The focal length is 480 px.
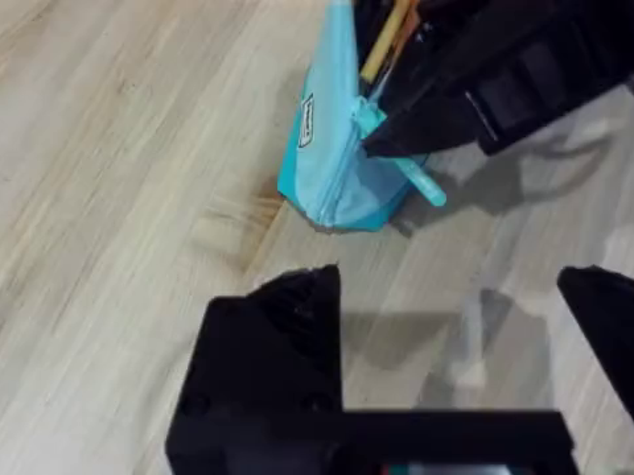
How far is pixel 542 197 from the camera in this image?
1.080 ft

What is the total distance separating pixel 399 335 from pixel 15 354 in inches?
9.72

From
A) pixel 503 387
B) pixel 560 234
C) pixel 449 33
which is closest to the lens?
pixel 449 33

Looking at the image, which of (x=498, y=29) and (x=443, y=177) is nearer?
(x=498, y=29)

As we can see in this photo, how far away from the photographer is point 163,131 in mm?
349

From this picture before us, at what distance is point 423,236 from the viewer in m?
0.326

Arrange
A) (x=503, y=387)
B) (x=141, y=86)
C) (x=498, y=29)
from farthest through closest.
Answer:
(x=141, y=86), (x=503, y=387), (x=498, y=29)

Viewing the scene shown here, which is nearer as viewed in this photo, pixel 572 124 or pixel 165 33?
pixel 572 124

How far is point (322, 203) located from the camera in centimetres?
28.0

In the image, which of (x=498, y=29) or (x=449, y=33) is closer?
(x=498, y=29)

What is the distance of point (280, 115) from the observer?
34.9 cm

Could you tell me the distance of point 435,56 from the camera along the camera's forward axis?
0.667ft

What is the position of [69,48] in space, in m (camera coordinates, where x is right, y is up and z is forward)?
(-0.182, 0.139, 0.366)

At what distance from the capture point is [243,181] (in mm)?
339

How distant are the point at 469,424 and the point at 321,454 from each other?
0.108 ft

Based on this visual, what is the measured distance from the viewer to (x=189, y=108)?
1.154ft

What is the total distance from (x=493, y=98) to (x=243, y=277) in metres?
0.208

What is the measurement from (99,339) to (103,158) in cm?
12.4

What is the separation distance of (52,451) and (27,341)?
0.071 metres

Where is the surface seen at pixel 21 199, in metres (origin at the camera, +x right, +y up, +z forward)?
(-0.201, 0.026, 0.340)

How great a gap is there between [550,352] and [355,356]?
0.127 m

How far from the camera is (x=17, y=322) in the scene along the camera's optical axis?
322mm

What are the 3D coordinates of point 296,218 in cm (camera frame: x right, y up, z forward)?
(-1.4, 1.3, 33.1)
